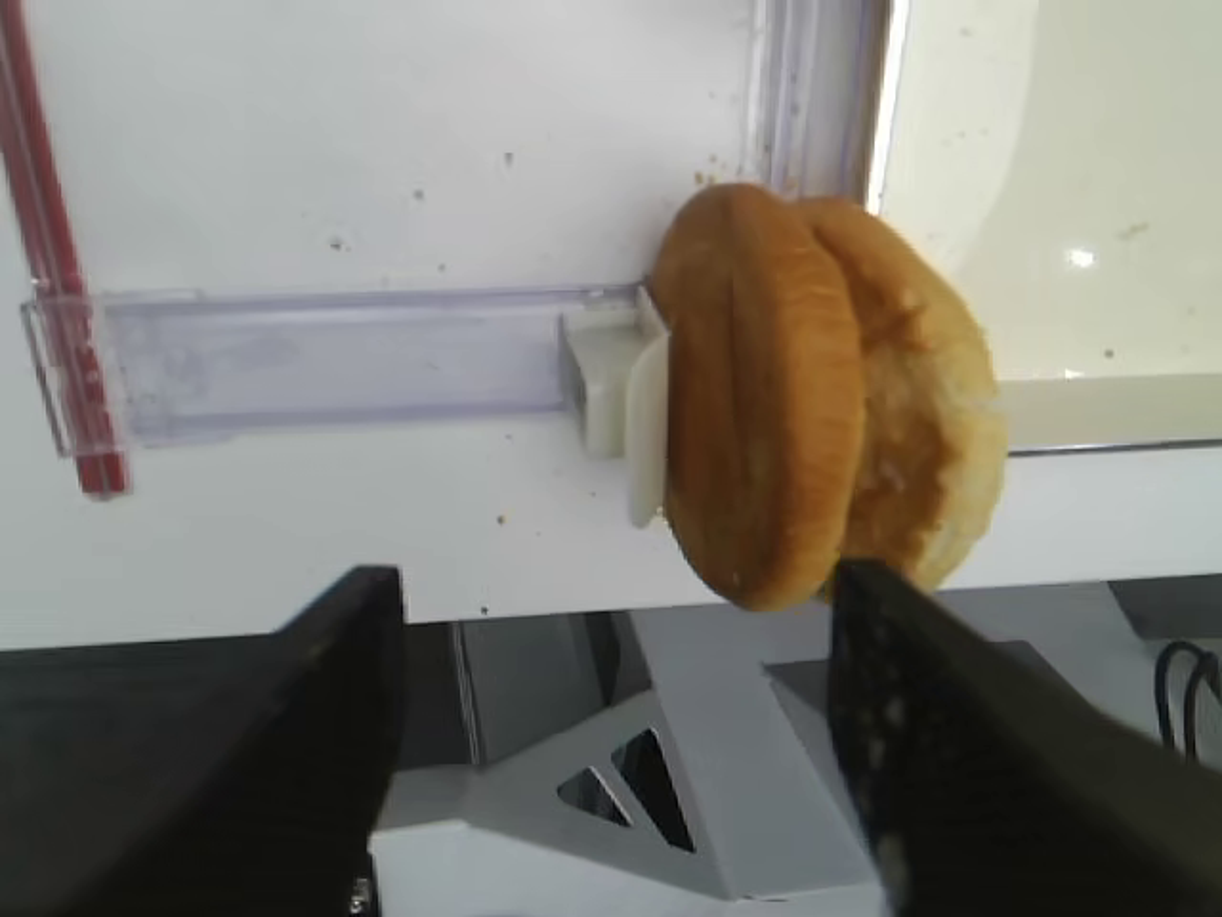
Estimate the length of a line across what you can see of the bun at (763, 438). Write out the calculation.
Real span ≈ 8.0 cm
Opposite edges: (748, 186), (774, 607)
Span in pixels = √((774 - 748)² + (607 - 186)²) = 422 px
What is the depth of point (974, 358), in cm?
16.7
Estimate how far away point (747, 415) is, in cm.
16.9
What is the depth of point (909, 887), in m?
0.10
